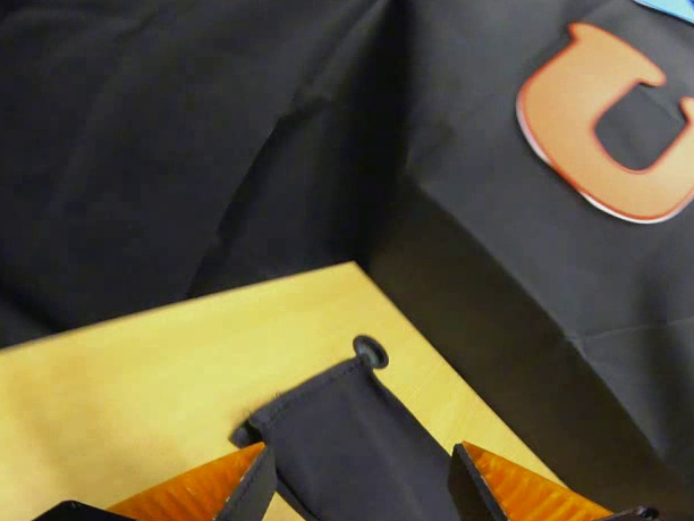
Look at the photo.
Q: Distance of the black cloth wall at x=161, y=119 from the lens? Reply in plain English.
A: Around 433 mm.
Q: Measured from the camera, is the spot at pixel x=220, y=232 farther than the wooden tabletop at x=104, y=394?
A: yep
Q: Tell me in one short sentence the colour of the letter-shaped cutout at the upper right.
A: The letter-shaped cutout is orange.
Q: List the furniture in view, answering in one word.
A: Table
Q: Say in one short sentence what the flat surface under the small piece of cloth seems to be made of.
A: It seems to be made of wood.
Q: How far into the scene is the spot at pixel x=276, y=252, counting from the camera? Reply in plain English.
A: That's 645 mm.
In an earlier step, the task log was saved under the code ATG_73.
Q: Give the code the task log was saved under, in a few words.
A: The code was ATG_73.
Q: At what distance from the camera does the spot at pixel x=312, y=58 appear? Reply in plain English.
A: Somewhere near 476 mm.
